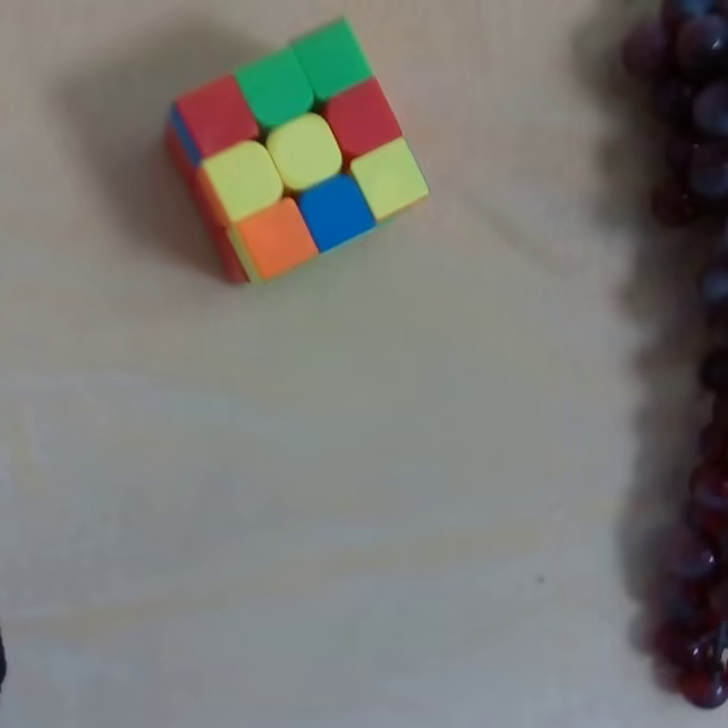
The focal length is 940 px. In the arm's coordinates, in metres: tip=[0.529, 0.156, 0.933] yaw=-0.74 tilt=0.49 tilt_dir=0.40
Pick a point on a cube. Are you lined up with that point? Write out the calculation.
Cube: pixel (295, 148)
Going straight down, the gripper lands at: (229, 476)
Offset right in the picture ≈ 0.015 m
Offset up in the picture ≈ 0.095 m
Picture right, in the arm's axes = (cos(yaw), sin(yaw)) = (cos(-0.74), sin(-0.74)) = (0.738, -0.674)
Picture up, in the arm's axes = (-sin(yaw), cos(yaw)) = (0.674, 0.738)
Move = offset right * picture right + offset up * picture up = 0.015 * (0.738, -0.674) + 0.095 * (0.674, 0.738) = (0.075, 0.060) m
Target = tip + move = (0.529, 0.156) + (0.075, 0.060) = (0.604, 0.216) m
Length of the move = sqrt(0.075^2 + 0.060^2) = 0.096 m
Lined up (within 0.02 m)? 0.096 >= 0.02, so no
